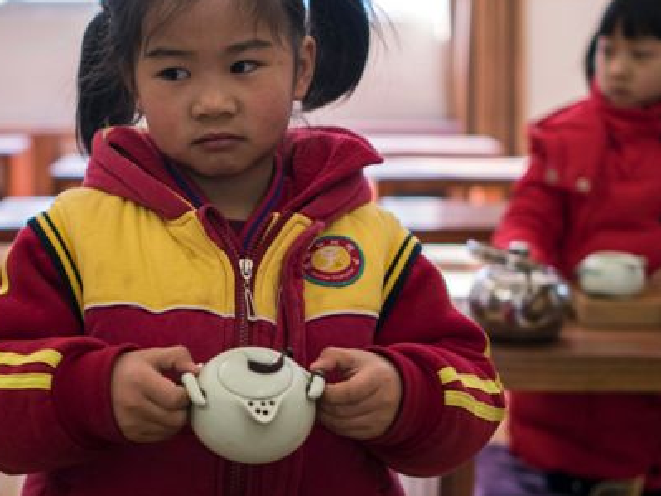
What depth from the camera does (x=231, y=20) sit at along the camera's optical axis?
3.69ft

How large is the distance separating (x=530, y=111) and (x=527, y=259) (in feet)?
16.0

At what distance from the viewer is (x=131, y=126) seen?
4.13ft

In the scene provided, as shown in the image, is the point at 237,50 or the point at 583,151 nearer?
the point at 237,50

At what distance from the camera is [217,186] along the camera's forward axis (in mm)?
1218

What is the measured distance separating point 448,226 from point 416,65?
11.4 ft

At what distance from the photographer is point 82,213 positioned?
1.15 meters

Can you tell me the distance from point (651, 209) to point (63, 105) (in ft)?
15.6

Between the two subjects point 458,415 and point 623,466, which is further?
point 623,466

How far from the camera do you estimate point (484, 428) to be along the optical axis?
1.10 meters

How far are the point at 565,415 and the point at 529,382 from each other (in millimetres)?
562

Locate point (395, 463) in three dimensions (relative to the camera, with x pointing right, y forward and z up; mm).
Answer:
(56, 1135, -188)

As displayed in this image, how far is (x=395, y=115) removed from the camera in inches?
270

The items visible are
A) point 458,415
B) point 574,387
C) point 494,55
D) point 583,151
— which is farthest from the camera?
point 494,55

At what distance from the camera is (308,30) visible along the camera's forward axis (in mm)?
1272

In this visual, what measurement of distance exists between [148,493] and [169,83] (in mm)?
358

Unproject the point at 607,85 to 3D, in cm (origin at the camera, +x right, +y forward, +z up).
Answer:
(51, 246, 30)

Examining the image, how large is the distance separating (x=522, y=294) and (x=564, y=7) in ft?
16.2

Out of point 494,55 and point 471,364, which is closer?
point 471,364

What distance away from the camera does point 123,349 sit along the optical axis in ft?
3.42

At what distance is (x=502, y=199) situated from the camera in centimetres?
453

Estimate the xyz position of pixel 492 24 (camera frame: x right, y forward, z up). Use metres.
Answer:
(0.79, 6.52, 1.10)

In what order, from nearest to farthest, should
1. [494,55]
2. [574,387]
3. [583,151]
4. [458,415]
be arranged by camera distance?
[458,415], [574,387], [583,151], [494,55]
